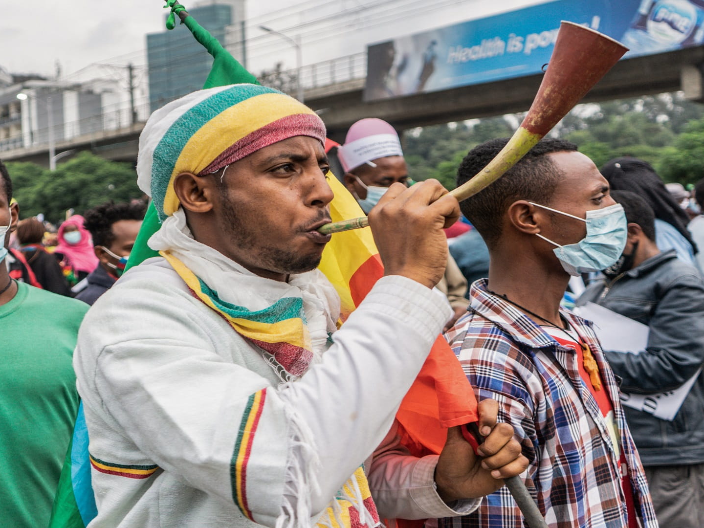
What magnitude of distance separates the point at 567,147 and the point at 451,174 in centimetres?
2979

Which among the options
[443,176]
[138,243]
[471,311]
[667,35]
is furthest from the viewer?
[443,176]

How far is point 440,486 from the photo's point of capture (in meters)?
1.78

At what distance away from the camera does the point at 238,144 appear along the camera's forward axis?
1.55 meters

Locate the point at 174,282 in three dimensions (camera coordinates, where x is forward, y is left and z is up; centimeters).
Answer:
(154, 35, -4)

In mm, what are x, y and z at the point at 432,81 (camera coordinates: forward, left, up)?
(32374, -3351, 7600)

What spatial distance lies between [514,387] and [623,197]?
2050 mm

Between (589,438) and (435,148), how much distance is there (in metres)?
76.6

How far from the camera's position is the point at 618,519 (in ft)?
6.77

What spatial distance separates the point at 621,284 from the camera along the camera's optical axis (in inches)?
143

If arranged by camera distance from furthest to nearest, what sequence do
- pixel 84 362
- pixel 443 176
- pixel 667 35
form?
pixel 443 176, pixel 667 35, pixel 84 362

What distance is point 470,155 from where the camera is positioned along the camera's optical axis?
2.57 m

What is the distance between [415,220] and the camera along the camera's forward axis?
1.40m

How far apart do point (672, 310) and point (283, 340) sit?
2.39m

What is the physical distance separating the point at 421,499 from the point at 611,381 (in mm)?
874

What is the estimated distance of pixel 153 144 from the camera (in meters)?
1.65

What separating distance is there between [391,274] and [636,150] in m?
52.3

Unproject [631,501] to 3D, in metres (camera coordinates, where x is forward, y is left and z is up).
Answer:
(2.25, -0.81, -0.68)

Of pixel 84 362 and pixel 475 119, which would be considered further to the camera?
pixel 475 119

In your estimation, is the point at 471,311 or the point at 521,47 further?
the point at 521,47

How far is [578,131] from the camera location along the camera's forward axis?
69.6 meters

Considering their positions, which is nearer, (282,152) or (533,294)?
(282,152)

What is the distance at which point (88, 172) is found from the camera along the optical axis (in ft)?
148
